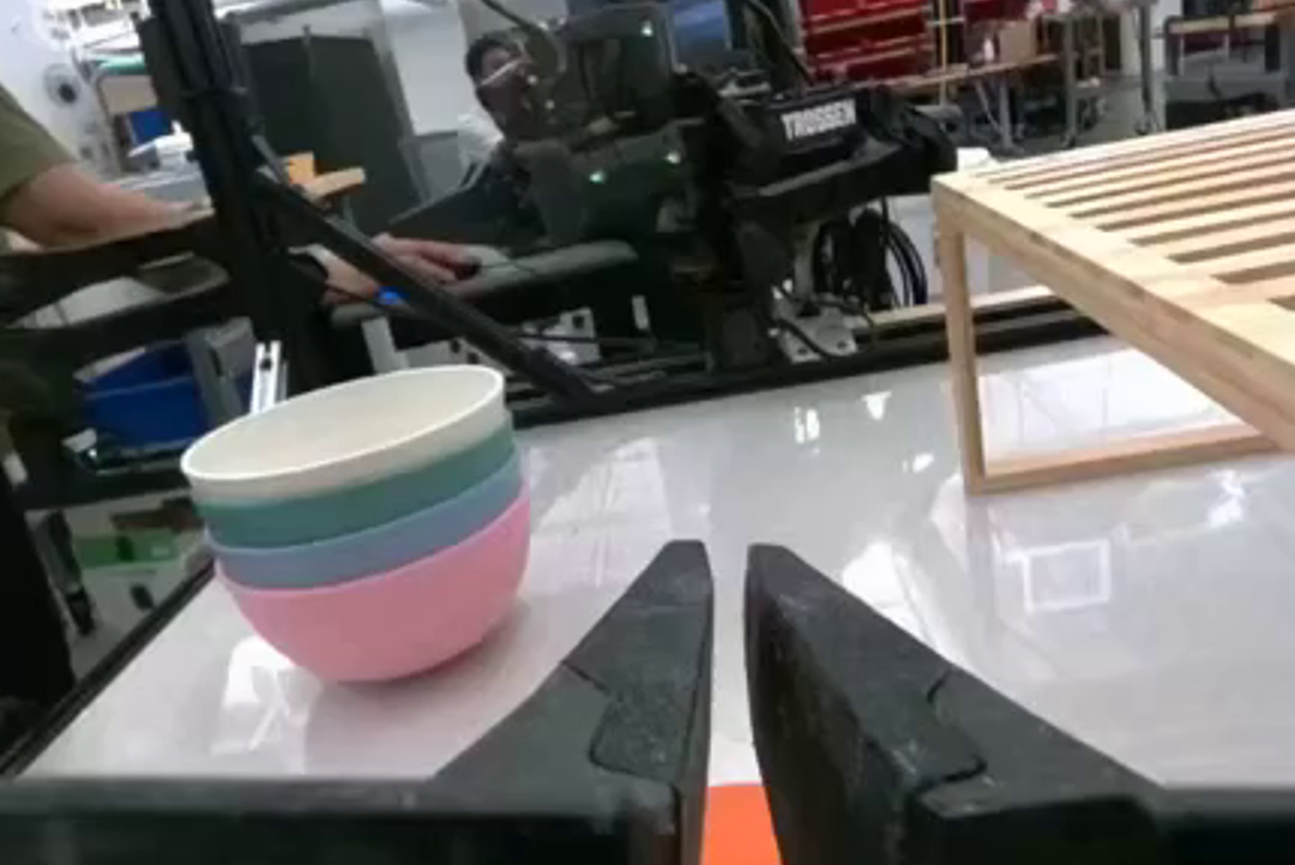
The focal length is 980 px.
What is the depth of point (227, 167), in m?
0.751
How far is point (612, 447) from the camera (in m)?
0.709
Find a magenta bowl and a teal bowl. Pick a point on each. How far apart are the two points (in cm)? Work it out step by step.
Magenta bowl: pixel (368, 628), depth ≈ 41.7 cm
Teal bowl: pixel (281, 522), depth ≈ 39.5 cm
Gap across the image ≈ 5.6 cm
Depth gap = 41.7 − 39.5 = 2.2 cm
Straight-line distance = √(gap across the image² + depth gap²) = √(5.6² + 2.2²) = 6.0 cm
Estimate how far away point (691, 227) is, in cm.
71.4
